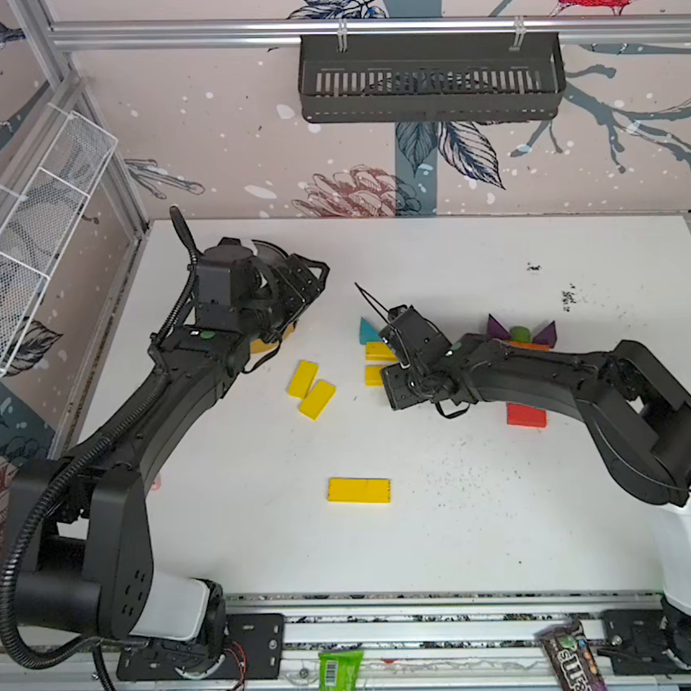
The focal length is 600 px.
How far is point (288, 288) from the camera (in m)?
0.780
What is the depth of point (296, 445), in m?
0.930
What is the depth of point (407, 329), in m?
0.780
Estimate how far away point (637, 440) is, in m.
0.531
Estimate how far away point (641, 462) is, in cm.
52.6
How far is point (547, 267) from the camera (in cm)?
115.2
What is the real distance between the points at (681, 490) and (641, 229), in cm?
77.5
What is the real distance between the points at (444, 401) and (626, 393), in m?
0.221
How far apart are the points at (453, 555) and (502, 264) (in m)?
0.545
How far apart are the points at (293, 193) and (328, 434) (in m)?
0.519
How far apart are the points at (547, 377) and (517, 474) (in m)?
0.350
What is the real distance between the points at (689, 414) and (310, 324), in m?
0.664
